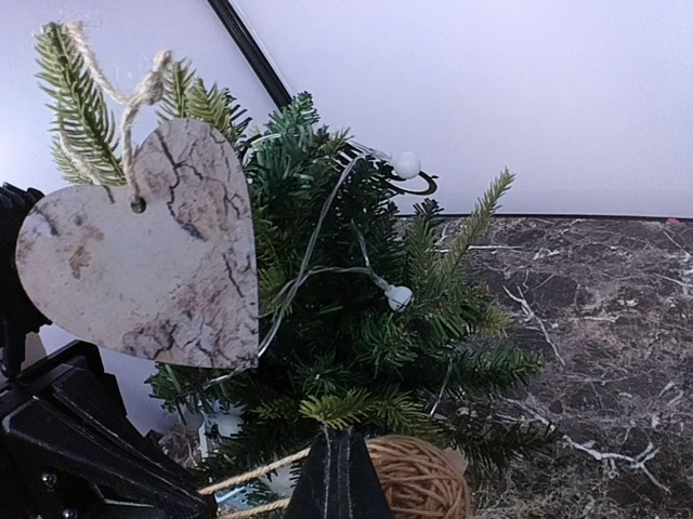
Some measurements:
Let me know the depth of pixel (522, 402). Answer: I'd estimate 36.2cm.
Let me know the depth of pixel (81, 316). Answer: I'd estimate 7.6cm.
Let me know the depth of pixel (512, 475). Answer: I'd estimate 30.4cm.
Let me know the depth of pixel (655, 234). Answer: I'd estimate 40.4cm.
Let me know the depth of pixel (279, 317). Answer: I'd estimate 14.8cm.
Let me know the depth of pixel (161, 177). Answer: I'd estimate 9.6cm.
